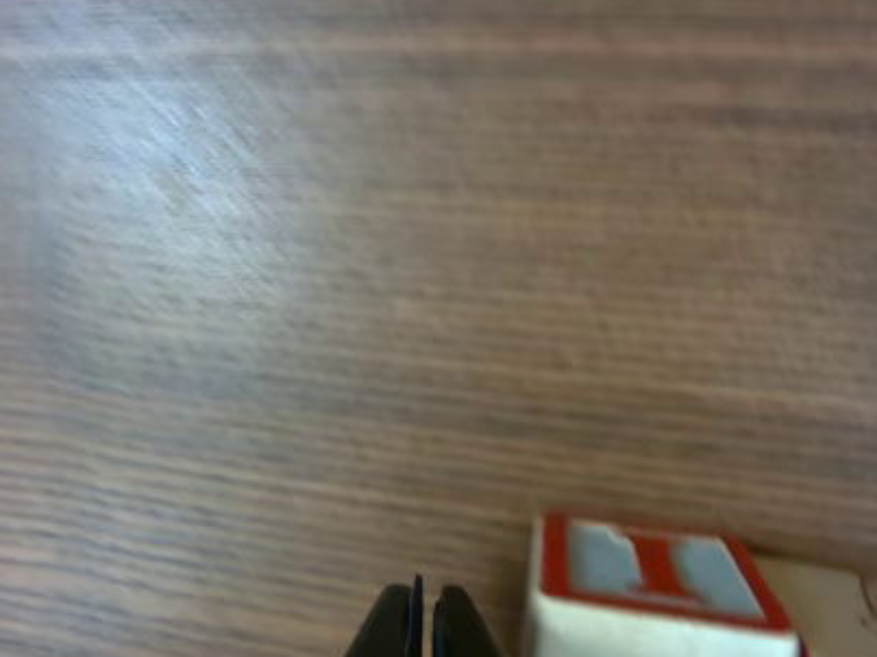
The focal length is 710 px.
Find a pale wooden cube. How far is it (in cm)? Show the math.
Location: (662, 645)
Edges: (524, 628), (797, 656)
Apparent size = sqrt((797 - 524)**2 + (656 - 628)**2) = 274 px
Physical size ~ 3.0 cm
Distance = focal length * physical size / apparent size = 710 * 3.0 / 274 = 7.8 cm
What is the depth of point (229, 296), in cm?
11.5
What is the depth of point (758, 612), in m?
0.083
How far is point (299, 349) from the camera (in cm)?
11.4
